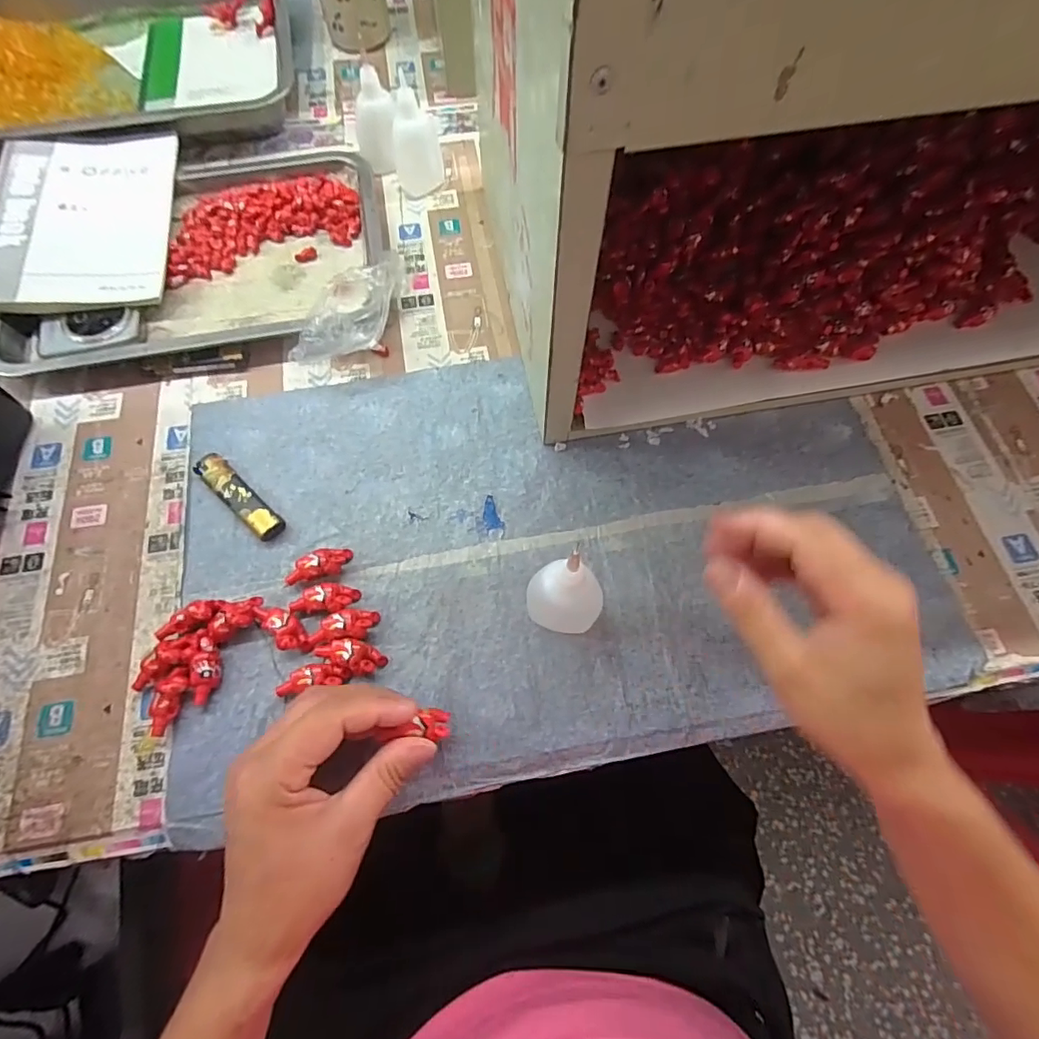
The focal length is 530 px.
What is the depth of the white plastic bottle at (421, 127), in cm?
47.9
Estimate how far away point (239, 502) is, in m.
0.367
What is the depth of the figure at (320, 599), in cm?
34.4
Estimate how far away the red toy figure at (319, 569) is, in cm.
35.2
